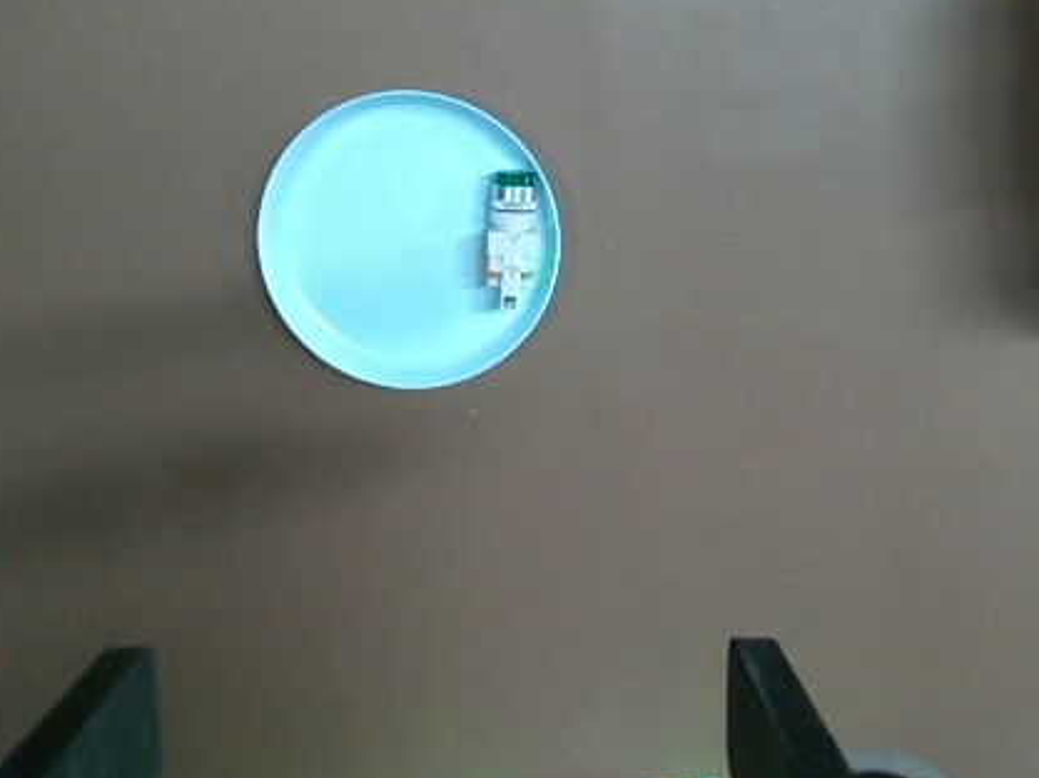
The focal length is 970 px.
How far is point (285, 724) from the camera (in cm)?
69.0
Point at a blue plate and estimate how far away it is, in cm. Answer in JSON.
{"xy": [377, 200], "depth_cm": 59.6}
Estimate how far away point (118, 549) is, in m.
0.657
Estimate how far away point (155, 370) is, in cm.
62.6
